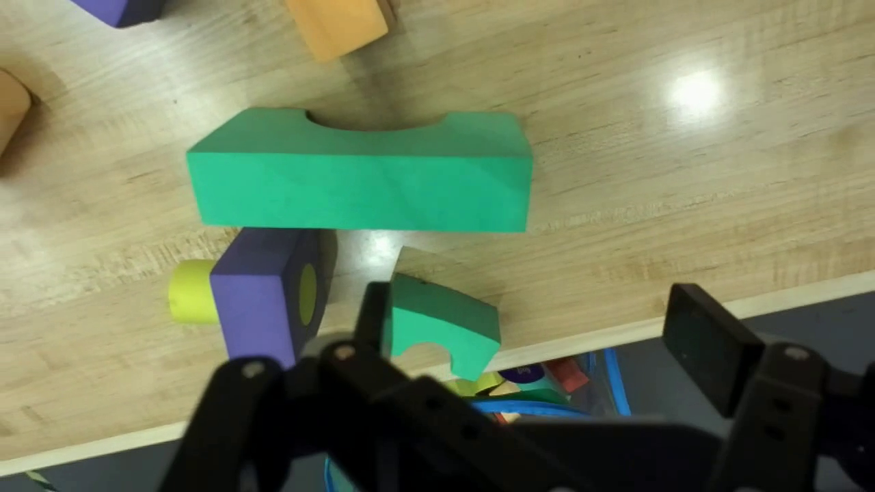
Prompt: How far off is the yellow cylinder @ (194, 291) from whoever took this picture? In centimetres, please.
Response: 28.3cm

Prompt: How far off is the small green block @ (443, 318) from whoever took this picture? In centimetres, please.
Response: 32.5cm

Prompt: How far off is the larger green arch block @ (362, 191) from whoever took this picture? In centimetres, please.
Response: 22.6cm

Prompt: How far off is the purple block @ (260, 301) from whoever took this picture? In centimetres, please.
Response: 25.8cm

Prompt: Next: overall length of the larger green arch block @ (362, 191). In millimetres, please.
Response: 152mm

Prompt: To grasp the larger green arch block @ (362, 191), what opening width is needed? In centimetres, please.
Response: 4.8cm

